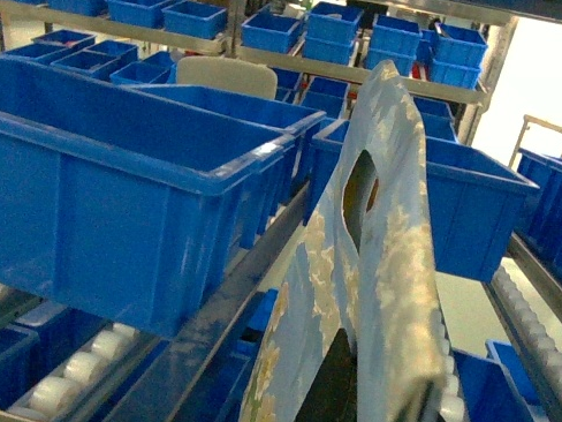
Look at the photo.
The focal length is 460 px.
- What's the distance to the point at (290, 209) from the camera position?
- 30.5 in
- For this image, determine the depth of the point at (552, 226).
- 30.8 in
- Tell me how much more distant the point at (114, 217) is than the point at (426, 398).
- 13.9 in
